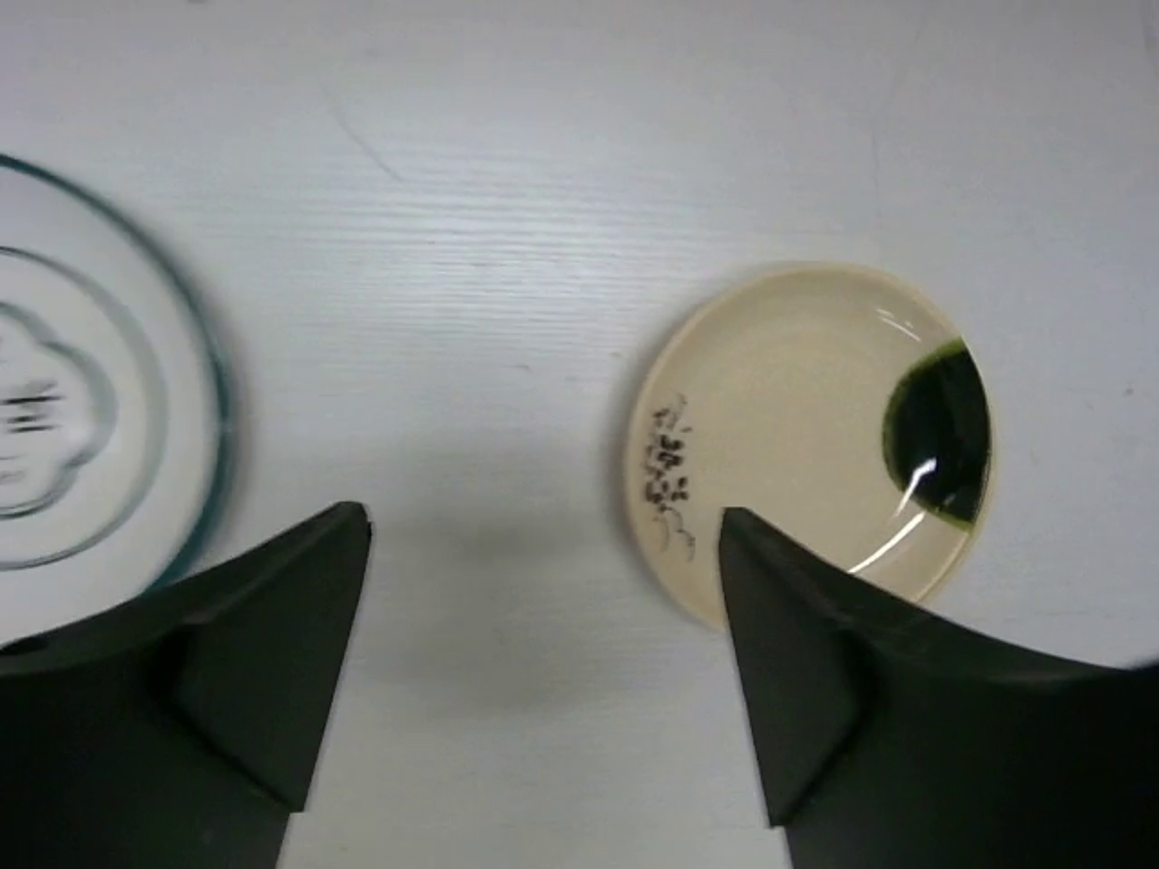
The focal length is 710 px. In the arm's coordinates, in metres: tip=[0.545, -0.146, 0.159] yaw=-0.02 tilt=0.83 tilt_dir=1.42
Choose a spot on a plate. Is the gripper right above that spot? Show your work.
Plate: at (815, 399)
Going straight down, the gripper lands at: (509, 460)
Error right in the image ≈ 0.128 m
Error up in the image ≈ 0.025 m
Image right, in the arm's axes = (cos(yaw), sin(yaw)) = (cos(-0.02), sin(-0.02)) = (1.000, -0.020)
Image up, in the arm's axes = (-sin(yaw), cos(yaw)) = (0.020, 1.000)
Move = error right × image right + error up × image up = 0.128 × (1.000, -0.020) + 0.025 × (0.020, 1.000) = (0.129, 0.022) m
Goal = tip + move = (0.545, -0.146) + (0.129, 0.022) = (0.674, -0.124) m
Length of the move = √(0.129² + 0.022²) = 0.131 m
Lined up (within 0.02 m)? 0.131 ≥ 0.02, so no
